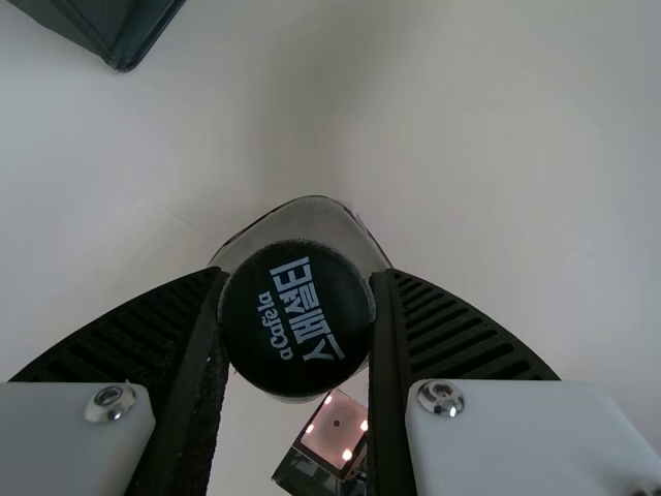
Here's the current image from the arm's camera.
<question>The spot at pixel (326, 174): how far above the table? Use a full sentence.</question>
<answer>Measured up from the table, the spot at pixel (326, 174) is at 0.0 centimeters.</answer>
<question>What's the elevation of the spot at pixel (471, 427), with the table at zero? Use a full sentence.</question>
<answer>Measured up from the table, the spot at pixel (471, 427) is at 20.2 centimeters.</answer>
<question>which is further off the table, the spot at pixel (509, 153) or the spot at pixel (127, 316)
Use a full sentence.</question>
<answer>The one that's higher is the spot at pixel (127, 316).</answer>
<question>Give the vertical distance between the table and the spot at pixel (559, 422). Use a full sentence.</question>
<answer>Relative to the table, the height of the spot at pixel (559, 422) is 20.2 centimeters.</answer>
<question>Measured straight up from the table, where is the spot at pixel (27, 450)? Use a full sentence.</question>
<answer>The spot at pixel (27, 450) is 20.6 centimeters above the table.</answer>
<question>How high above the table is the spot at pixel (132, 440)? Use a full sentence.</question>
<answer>The spot at pixel (132, 440) is 20.3 centimeters above the table.</answer>
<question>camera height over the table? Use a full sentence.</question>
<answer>The lens's height over the table is 26.8 centimeters.</answer>
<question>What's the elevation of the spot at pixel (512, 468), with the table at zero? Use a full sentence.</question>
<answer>The spot at pixel (512, 468) is 20.8 centimeters above the table.</answer>
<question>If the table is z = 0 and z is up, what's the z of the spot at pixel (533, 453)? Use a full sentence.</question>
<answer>Relative to the table, the height of the spot at pixel (533, 453) is 20.6 centimeters.</answer>
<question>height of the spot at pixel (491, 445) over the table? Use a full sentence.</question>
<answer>Measured up from the table, the spot at pixel (491, 445) is at 20.5 centimeters.</answer>
